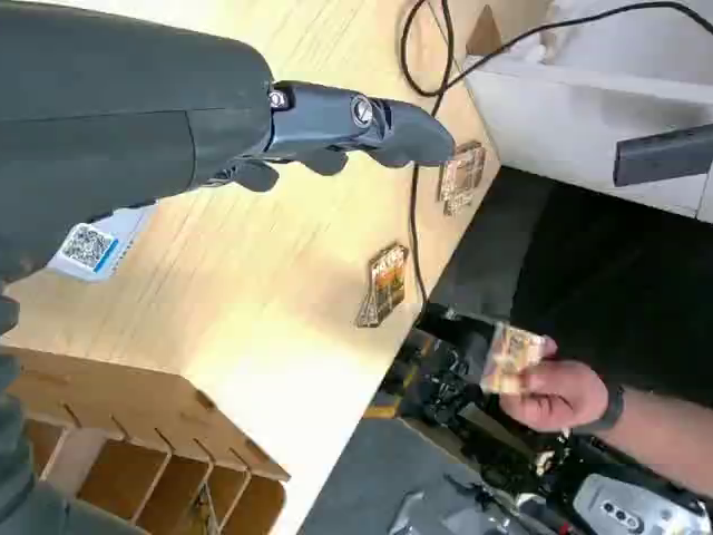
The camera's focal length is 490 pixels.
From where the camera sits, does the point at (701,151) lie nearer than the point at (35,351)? No.
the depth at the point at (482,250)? 73.1 centimetres.
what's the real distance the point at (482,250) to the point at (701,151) 35.3 centimetres.
